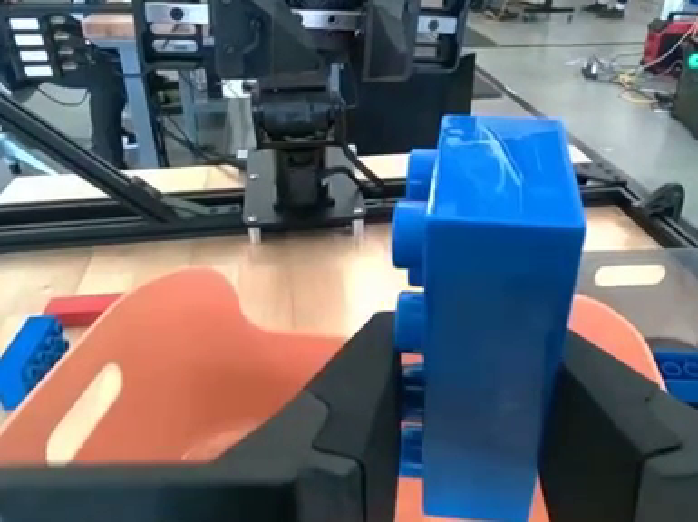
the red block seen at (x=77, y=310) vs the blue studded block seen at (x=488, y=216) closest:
the blue studded block
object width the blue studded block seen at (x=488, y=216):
24 millimetres
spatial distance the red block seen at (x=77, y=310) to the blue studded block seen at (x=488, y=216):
478 millimetres
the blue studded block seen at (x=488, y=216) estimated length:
68 millimetres
